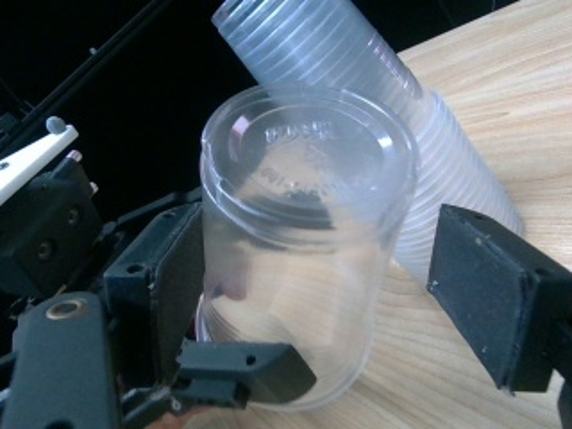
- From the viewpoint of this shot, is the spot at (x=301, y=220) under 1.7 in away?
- Nope.
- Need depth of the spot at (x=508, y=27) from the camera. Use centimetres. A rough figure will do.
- The depth is 38 cm.
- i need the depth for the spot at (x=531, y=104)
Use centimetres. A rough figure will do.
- About 28 cm.
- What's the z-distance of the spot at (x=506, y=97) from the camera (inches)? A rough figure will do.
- I'd say 12 in.
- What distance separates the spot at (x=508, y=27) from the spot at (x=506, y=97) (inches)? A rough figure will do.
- Best guess: 5 in.
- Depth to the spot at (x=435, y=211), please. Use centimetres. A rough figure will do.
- It's about 19 cm away.
